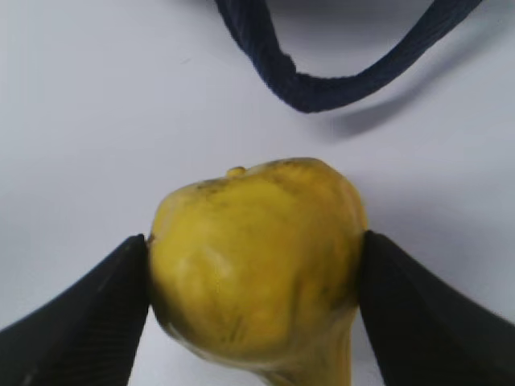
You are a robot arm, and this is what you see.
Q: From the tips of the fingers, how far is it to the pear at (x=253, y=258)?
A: 30 mm
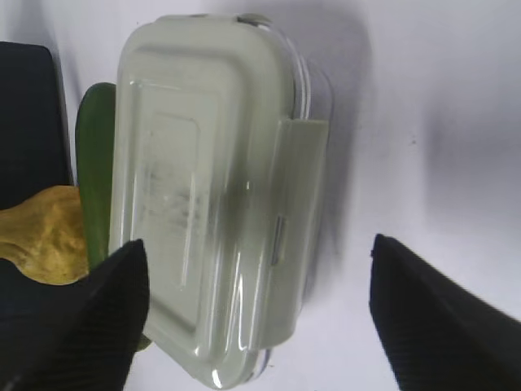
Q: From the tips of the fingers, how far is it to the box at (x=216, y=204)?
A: 30 mm
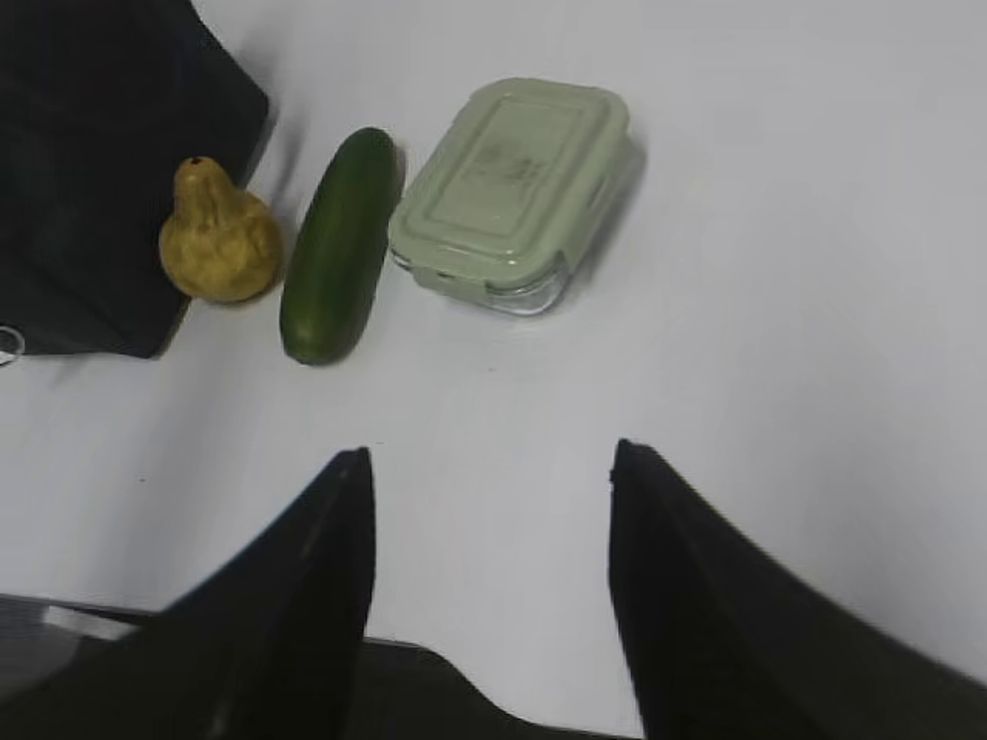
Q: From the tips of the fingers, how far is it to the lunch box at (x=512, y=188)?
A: 297 mm
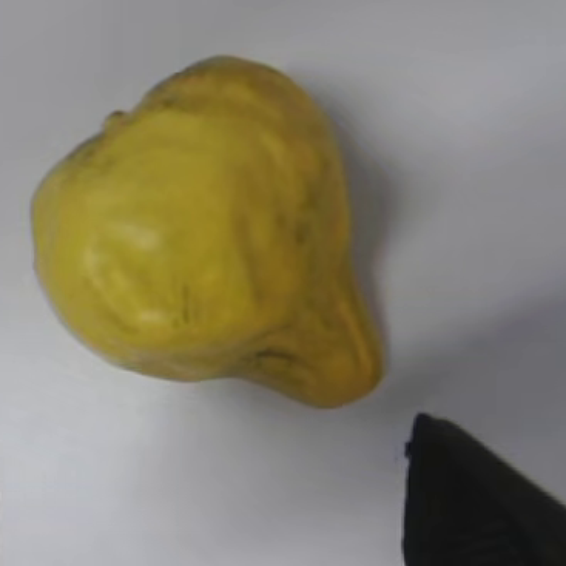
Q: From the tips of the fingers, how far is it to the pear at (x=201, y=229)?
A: 42 mm
